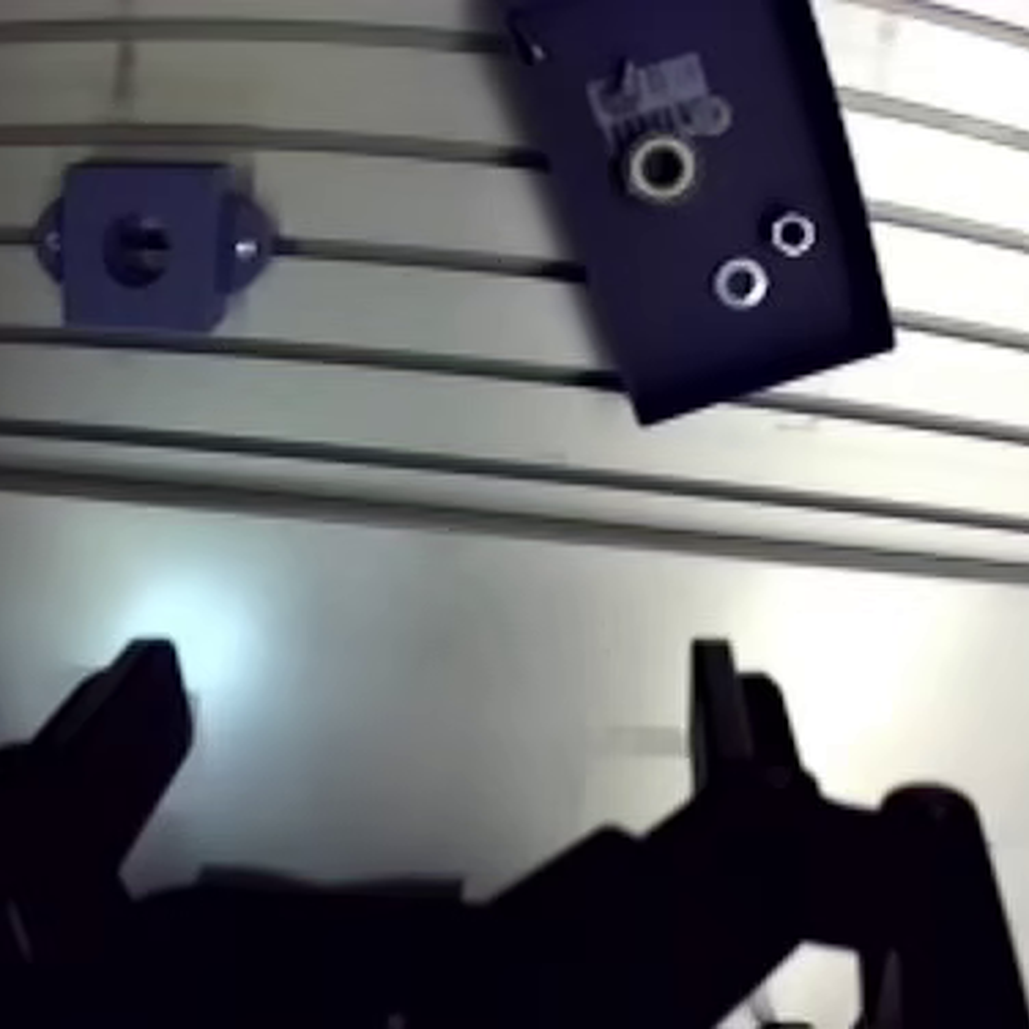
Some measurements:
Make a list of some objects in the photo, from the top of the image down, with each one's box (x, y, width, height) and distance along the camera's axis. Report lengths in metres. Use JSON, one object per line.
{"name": "dark blue tray", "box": [509, 0, 383, 421], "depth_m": 0.451}
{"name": "metal bearing", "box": [624, 134, 77, 71], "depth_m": 0.442}
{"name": "blue mounting block", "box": [36, 164, 238, 170], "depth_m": 0.440}
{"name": "metal nut", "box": [769, 211, 49, 49], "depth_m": 0.456}
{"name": "metal bearing", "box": [712, 257, 57, 55], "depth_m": 0.469}

